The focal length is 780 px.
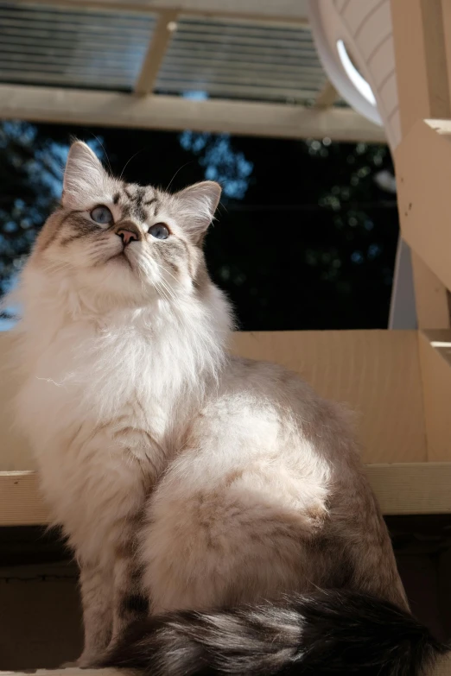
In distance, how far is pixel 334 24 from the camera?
367 cm

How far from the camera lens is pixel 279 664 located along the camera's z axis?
60.0 inches

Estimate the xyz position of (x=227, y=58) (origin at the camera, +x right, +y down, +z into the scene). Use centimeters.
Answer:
(1, -180, 502)

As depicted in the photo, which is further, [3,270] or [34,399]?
[3,270]

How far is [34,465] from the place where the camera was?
2.71 metres

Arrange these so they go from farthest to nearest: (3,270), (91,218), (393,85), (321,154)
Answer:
(321,154) > (3,270) > (393,85) > (91,218)

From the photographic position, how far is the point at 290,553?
1.86 metres

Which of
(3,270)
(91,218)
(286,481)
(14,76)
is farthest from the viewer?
(3,270)

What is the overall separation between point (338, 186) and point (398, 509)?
7.69 m

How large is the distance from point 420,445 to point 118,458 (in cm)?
131

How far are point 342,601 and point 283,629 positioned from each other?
0.17 m

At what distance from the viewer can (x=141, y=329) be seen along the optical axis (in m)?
2.36

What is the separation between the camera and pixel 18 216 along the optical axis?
873 cm

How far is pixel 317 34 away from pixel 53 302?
229 cm

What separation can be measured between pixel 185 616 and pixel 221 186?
164cm

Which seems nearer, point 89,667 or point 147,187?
point 89,667

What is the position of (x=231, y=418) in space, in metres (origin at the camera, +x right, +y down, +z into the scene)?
(0.02, 0.23, 2.19)

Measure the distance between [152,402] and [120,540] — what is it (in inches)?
15.0

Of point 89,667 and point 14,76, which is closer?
point 89,667

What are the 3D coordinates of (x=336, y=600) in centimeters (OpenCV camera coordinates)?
(24, 56, 167)

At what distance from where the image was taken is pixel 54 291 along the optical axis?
7.91 feet

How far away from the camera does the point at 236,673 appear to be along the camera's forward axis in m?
1.49

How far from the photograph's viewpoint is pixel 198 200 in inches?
108
